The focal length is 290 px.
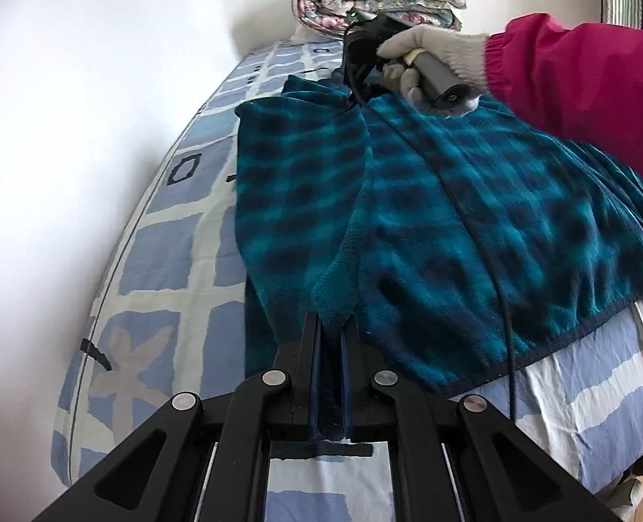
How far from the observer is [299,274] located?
0.796 feet

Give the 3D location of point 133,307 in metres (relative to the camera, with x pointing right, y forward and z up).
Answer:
(-0.208, 0.270, -0.054)

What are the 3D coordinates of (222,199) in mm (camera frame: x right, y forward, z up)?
(-128, 352, 78)

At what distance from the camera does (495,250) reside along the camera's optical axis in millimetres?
219

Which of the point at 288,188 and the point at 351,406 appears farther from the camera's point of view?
the point at 288,188

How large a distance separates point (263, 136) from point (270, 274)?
230 mm

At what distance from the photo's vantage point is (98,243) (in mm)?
328

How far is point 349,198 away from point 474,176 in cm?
14.8

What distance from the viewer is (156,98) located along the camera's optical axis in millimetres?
468

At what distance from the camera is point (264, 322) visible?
0.23 m

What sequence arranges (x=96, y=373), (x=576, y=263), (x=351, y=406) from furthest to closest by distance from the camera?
(x=96, y=373), (x=576, y=263), (x=351, y=406)

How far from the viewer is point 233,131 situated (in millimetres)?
481

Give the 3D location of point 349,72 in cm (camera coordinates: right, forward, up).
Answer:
(3.5, 31.7, 24.4)

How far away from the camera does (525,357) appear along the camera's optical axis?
0.15 meters

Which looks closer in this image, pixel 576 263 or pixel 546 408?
pixel 546 408

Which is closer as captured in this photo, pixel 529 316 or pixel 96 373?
pixel 529 316

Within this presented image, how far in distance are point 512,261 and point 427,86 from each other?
18.2 cm

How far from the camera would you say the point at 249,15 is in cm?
109.5

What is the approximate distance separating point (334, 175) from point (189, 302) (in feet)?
0.69

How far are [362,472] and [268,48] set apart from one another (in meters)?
1.49

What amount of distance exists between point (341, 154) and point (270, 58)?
86.3 centimetres

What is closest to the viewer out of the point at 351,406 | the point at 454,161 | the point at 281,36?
the point at 351,406

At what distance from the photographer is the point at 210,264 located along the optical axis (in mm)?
288
